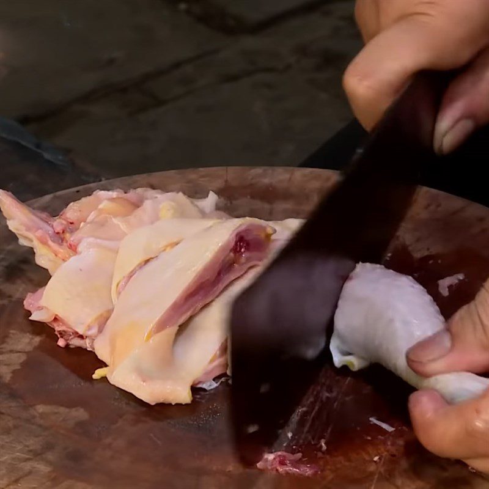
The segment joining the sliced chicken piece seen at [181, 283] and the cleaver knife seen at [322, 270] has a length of 5.8 cm.
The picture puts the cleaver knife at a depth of 47.9 cm.
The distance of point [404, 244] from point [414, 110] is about 6.5 cm.
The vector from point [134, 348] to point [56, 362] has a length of 4.3 cm.
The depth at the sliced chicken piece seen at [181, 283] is 49.0 cm.
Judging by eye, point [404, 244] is 55.1 cm from the camera.
